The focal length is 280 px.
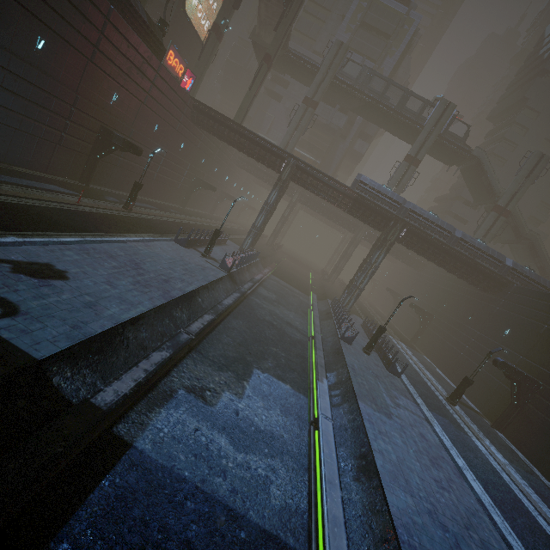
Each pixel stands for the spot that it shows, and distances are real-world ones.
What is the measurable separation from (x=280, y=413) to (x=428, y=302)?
39.0 meters

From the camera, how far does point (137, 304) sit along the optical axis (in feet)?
35.2

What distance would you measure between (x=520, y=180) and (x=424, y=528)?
45317mm

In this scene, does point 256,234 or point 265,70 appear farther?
point 265,70

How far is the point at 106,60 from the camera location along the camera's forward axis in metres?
19.3

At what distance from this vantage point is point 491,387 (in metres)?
24.6

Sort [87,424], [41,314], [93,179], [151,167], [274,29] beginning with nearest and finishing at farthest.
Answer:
[87,424] → [41,314] → [93,179] → [151,167] → [274,29]

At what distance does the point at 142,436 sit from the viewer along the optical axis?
7.27 meters

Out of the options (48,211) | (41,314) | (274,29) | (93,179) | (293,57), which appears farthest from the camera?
(293,57)

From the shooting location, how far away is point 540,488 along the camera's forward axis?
51.1 ft

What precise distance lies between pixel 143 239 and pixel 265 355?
11.0m

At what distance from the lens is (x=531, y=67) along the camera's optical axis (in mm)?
52062

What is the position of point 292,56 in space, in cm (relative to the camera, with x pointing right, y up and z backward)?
(258, 3204, -4028)

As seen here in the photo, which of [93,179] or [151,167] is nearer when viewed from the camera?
[93,179]

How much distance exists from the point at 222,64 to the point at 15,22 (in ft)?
203

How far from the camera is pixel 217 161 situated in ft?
143

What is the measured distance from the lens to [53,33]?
1594 centimetres

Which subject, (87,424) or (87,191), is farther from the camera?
(87,191)

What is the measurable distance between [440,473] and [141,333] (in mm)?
13242

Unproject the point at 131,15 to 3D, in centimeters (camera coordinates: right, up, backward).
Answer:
(-1042, 1894, -2003)

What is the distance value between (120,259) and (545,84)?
71594mm

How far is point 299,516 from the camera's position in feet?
24.9

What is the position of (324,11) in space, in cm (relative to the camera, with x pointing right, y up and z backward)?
(955, 5091, -5316)
